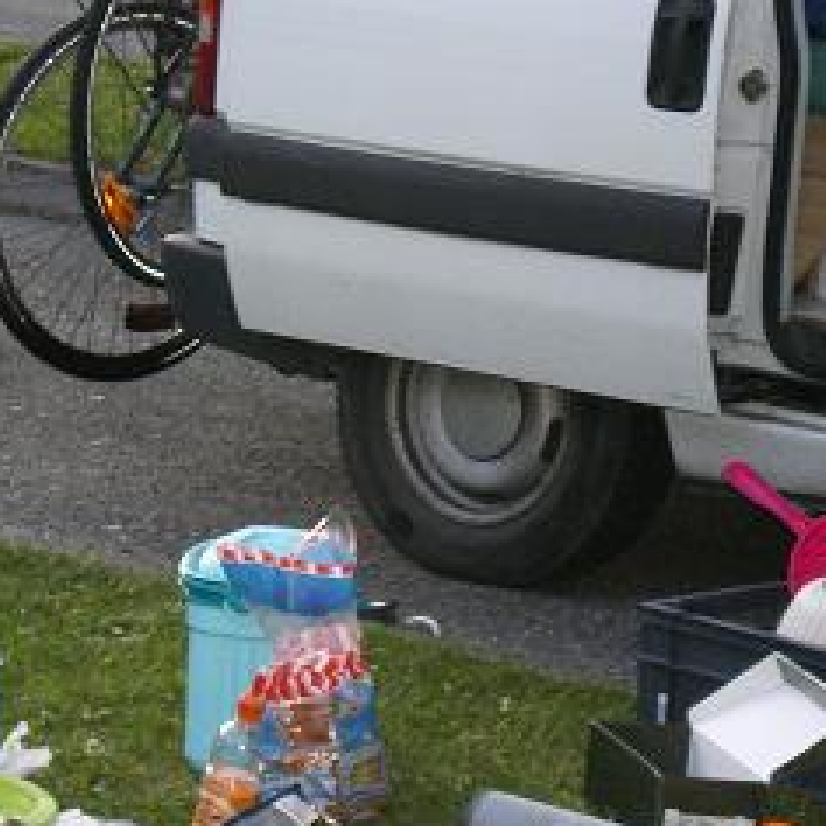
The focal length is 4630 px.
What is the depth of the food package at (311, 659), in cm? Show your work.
Endpoints: (305, 529), (338, 820)
Actual span ≈ 35.8 cm
Span in the image = √((338 − 305)² + (820 − 529)²) = 293 px
Depth = focal length × actual span ÷ span in the image = 4630 × 35.8 ÷ 293 = 565.7 cm
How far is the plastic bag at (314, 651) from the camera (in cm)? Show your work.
Endpoints: (341, 520), (324, 814)
Actual span ≈ 36.0 cm
Span in the image = √((341 − 324)² + (814 − 520)²) = 294 px
Depth = focal length × actual span ÷ span in the image = 4630 × 36.0 ÷ 294 = 566.9 cm
